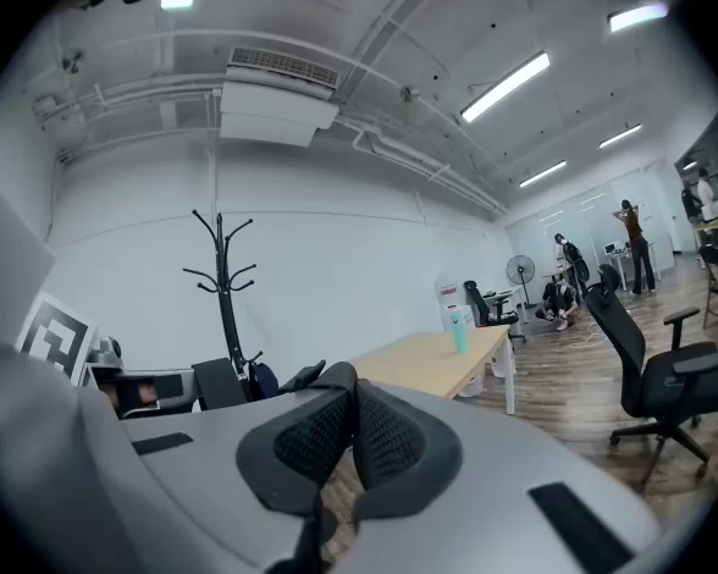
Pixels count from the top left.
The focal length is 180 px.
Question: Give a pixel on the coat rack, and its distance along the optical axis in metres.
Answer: 224,293, 0.79 metres

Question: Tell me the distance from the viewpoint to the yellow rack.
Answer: not visible

